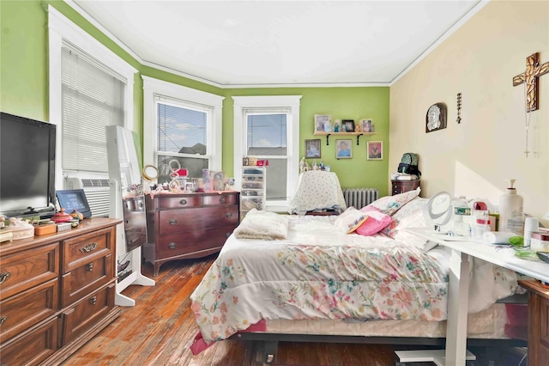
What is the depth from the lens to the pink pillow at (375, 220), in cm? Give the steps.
Edge pixels: (354, 232), (392, 219)
Actual size across the view ≈ 34.6 cm
Size in the image = √((392 − 354)² + (232 − 219)²) = 40 px
Focal length ≈ 250 px
Depth = focal length × actual size ÷ size in the image = 250 × 34.6 ÷ 40 = 216.2 cm
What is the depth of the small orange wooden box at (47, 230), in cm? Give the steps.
Edge pixels: (34, 231), (57, 227)
Actual size across the view ≈ 13.8 cm
Size in the image = √((57 − 34)² + (231 − 227)²) = 23 px
Depth = focal length × actual size ÷ size in the image = 250 × 13.8 ÷ 23 = 150.0 cm
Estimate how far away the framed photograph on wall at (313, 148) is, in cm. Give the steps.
Edge pixels: (312, 139), (312, 158)
Actual size across the view ≈ 31.5 cm
Size in the image = 158 − 139 = 19 px
Depth = focal length × actual size ÷ size in the image = 250 × 31.5 ÷ 19 = 414.5 cm
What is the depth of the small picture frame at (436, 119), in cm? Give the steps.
Edge pixels: (436, 102), (436, 130)
Actual size across the view ≈ 30.4 cm
Size in the image = 130 − 102 = 28 px
Depth = focal length × actual size ÷ size in the image = 250 × 30.4 ÷ 28 = 271.4 cm
